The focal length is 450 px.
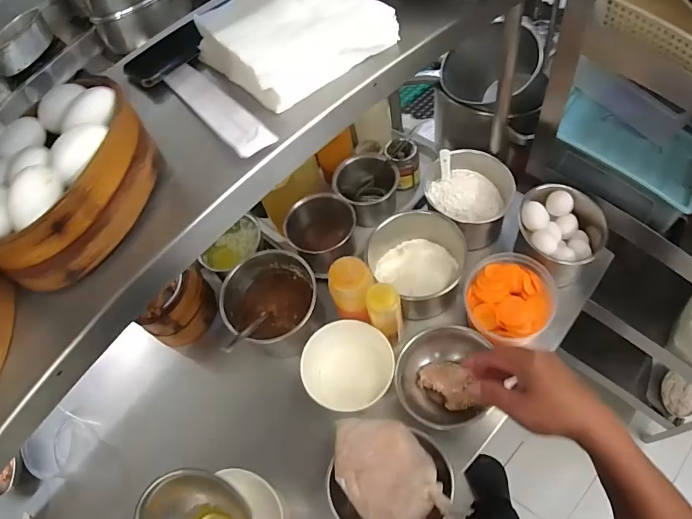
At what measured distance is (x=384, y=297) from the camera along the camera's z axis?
600 millimetres

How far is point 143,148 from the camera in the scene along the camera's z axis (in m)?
0.30

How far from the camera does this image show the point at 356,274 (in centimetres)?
61.5

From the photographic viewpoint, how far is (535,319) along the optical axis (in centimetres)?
64.0

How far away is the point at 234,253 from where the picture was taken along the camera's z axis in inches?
30.04

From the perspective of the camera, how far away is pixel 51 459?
25.83 inches

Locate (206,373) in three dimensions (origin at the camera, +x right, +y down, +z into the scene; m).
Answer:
(-0.244, 0.197, 0.734)

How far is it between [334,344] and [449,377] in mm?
182

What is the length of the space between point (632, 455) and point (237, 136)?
0.44m

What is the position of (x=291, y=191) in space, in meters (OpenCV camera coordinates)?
(-0.094, -0.117, 0.757)

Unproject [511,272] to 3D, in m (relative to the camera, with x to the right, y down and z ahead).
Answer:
(0.258, 0.021, 0.667)

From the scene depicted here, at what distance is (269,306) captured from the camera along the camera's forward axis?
0.74 metres

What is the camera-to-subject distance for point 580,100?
73.2 centimetres

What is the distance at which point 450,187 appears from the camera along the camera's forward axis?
760mm
